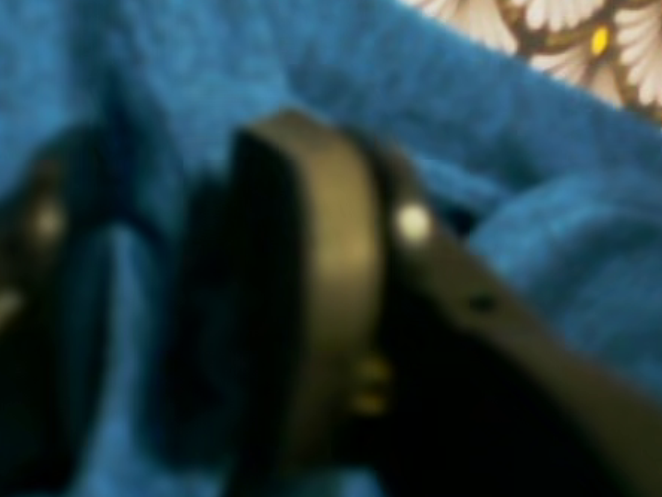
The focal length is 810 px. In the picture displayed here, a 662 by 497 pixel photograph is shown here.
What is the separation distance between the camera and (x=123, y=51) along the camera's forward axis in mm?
98

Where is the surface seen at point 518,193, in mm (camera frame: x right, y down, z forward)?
(33, -10, 157)

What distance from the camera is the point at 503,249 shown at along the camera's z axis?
0.472 ft

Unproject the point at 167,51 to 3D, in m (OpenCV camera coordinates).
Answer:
(-0.021, -0.025, 0.099)

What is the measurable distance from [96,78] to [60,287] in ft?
0.09

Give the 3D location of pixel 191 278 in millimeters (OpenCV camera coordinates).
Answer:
(-18, 4, 103)

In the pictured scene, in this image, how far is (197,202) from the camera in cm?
10.2

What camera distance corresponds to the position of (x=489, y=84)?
153 mm

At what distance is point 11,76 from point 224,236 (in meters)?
0.03

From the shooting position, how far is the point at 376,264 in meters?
0.09

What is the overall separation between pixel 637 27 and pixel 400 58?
0.254 feet

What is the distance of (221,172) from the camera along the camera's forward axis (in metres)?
0.10

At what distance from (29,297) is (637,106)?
6.04 inches

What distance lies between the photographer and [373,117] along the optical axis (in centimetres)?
14.0

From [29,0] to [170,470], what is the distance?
0.06m

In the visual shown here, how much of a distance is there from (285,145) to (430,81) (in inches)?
2.29

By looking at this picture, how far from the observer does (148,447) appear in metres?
0.10

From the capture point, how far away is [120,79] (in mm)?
99
